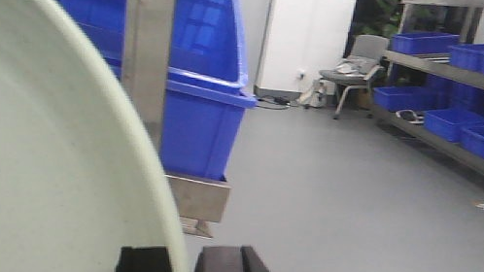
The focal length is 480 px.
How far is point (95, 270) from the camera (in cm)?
13.8
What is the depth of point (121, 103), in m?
0.110
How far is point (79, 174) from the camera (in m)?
0.138
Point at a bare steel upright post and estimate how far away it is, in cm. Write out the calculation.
Pixel: (151, 20)
Endpoints: (123, 37), (170, 42)
Size in the image = √((170 - 123)² + (42 - 37)²) = 47 px
Real size ≈ 6.1 cm
Distance from the camera = focal length · real size / size in the image = 480 · 6.1 / 47 = 62.3 cm
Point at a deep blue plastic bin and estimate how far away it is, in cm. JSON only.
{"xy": [202, 60], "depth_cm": 101.9}
